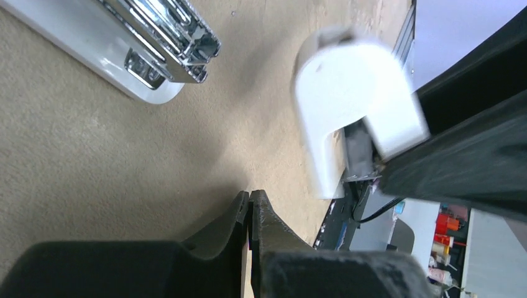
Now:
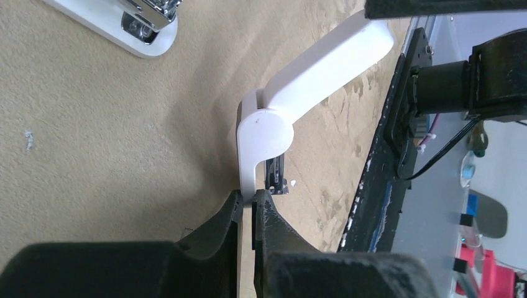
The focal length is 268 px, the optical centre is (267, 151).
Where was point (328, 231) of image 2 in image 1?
hidden
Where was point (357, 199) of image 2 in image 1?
[317, 242]
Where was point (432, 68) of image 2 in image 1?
hidden
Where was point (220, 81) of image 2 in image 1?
[220, 128]
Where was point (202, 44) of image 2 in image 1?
[209, 85]
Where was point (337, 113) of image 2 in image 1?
hidden
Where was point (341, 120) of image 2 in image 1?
hidden
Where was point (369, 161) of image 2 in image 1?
[333, 204]
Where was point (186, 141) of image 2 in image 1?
[171, 200]
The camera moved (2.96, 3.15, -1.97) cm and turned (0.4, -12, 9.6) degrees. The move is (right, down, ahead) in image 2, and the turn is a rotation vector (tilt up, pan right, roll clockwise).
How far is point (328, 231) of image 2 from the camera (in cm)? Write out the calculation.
In image 1: hidden, so can't triangulate
Estimated depth ≈ 24.1 cm
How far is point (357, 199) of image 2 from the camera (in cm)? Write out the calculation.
In image 1: (317, 242)
Lens distortion: small
Without the rotation = (317, 242) rotated by (-0.4, 12, -9.6) degrees = (395, 235)
Shift in x = 395 − 357 = 38 px
Pixels from centre = 395 − 267 = 128 px
Depth = (focal length × move right − pixels from centre × move ahead) / shift = (268 × 2.96 − 128 × (-1.97)) / 38 = (793.28 − (-252.16)) / 38 = 1045.44 / 38 = 27.5 cm
